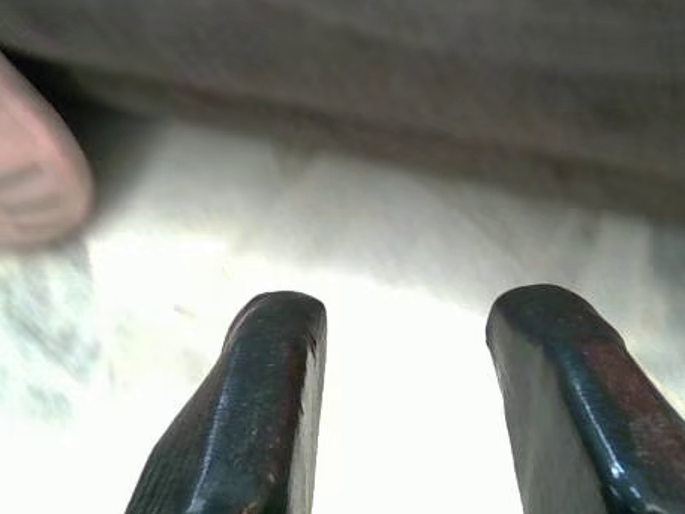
Query: In the actual world, point (441, 436) is how far from point (108, 372)? Answer in a sentence.
Result: The distance from point (441, 436) to point (108, 372) is 42.6 cm.
Query: For point (493, 333) and point (194, 259), whose distance to the camera is larger? Answer in a sentence.
Result: Of point (493, 333) and point (194, 259), the camera is farther from point (194, 259).
Query: Depth ordering question: point (242, 259) in front of point (636, 110) relative to the camera? Answer yes or no.
Result: no
Query: So how far away from us is point (441, 436) in this picture? Answer in a sentence.
Result: Point (441, 436) sits 64.8 cm from the camera.
Query: Determine whether point (108, 372) is positioned at a distance of less than 30 cm from the camera. Answer yes or no.
Result: no
